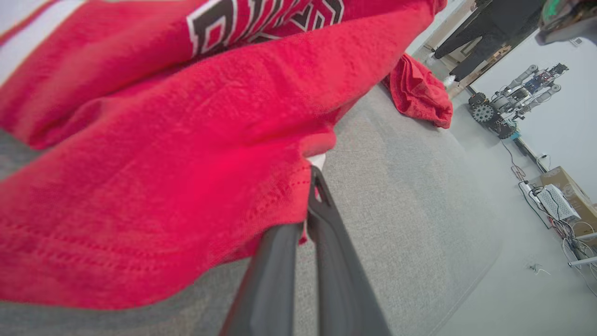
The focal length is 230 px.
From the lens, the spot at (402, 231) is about 20.9 cm away.
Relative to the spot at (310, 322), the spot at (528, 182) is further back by 176.4 cm.
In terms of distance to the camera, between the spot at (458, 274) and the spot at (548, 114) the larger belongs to the spot at (548, 114).
